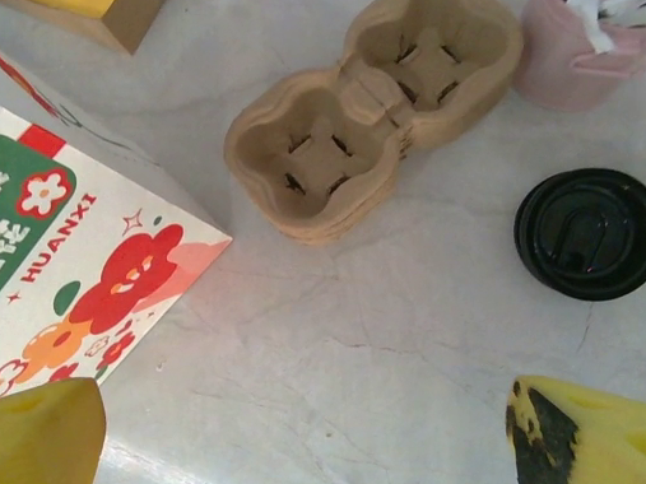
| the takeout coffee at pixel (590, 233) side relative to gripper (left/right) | right |
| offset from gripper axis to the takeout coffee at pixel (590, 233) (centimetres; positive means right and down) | (20.5, 9.4) |
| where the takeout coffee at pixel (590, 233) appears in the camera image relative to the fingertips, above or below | above |
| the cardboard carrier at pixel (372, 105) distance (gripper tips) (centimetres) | 27.0 |
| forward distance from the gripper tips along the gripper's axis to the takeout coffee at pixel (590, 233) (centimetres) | 24.2 |
